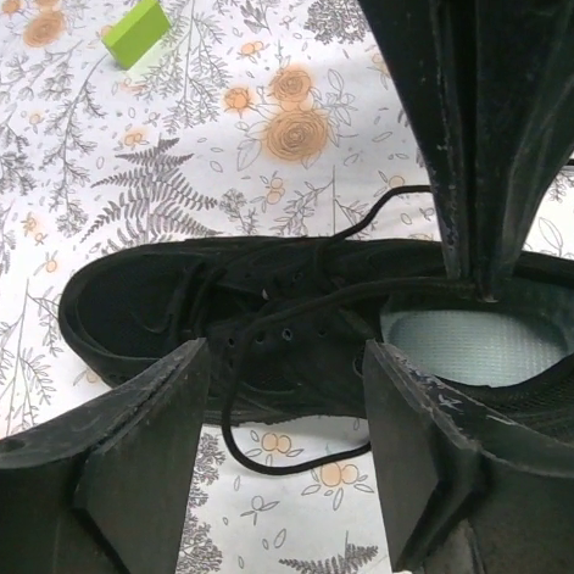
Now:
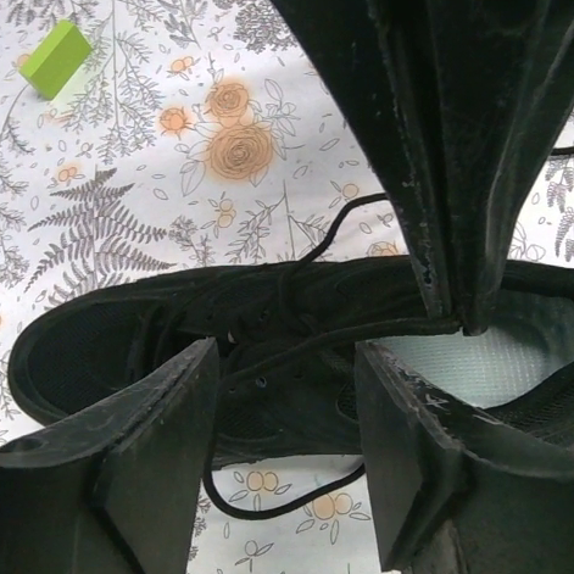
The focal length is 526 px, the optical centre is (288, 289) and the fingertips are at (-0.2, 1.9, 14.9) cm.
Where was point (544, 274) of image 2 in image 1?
[566, 267]
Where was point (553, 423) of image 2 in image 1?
[558, 408]
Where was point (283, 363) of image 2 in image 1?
[309, 319]
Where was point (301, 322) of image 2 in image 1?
[332, 283]
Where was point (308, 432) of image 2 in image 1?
[325, 388]
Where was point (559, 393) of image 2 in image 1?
[566, 377]
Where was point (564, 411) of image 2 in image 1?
[568, 396]
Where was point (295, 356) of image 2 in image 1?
[322, 313]
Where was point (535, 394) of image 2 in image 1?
[542, 377]
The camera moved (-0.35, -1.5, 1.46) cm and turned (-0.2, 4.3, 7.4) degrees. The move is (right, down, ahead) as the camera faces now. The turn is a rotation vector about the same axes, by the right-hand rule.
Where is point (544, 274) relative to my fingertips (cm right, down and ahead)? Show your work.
In image 1: (566, 267)
Lens distortion: small
Corrected for the turn = (566, 267) rotated by (0.2, -4.3, -7.4) degrees = (512, 234)
Disparity in y = 234 - 274 = -40 px
Pixels from centre = 234 - 289 = -55 px
Depth = (focal length * move down - pixels from centre * move ahead) / disparity = (526 * (-1.5) - (-55) * 1.46) / (-40) = (-789 - (-80.3)) / (-40) = -708.7 / (-40) = 17.7 cm
Right of the camera = (x - centre x) * depth / focal length = (544 - 288) * 17.7 / 526 = 8.6 cm
Down from the camera = (y - centre y) * depth / focal length = (274 - 289) * 17.7 / 526 = -0.5 cm
From the fingertips = (right, down, depth) - fingertips = (8.6, -0.5, 17.7) - (-0.2, 1.9, 14.9) = (8.8, -2.4, 2.8) cm
Between the fingers? no
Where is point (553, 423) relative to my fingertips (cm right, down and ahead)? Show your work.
In image 1: (558, 408)
Lens distortion: small
Corrected for the turn = (558, 408) rotated by (0.2, -4.3, -7.4) degrees = (522, 370)
Disparity in y = 370 - 423 = -53 px
Pixels from centre = 370 - 289 = 81 px
Depth = (focal length * move down - pixels from centre * move ahead) / disparity = (526 * (-1.5) - 81 * 1.46) / (-53) = (-789 - 118.26) / (-53) = -907.26 / (-53) = 17.1 cm
Right of the camera = (x - centre x) * depth / focal length = (553 - 288) * 17.1 / 526 = 8.6 cm
Down from the camera = (y - centre y) * depth / focal length = (423 - 289) * 17.1 / 526 = 4.4 cm
From the fingertips = (right, down, depth) - fingertips = (8.6, 4.4, 17.1) - (-0.2, 1.9, 14.9) = (8.8, 2.5, 2.2) cm
Between the fingers? no
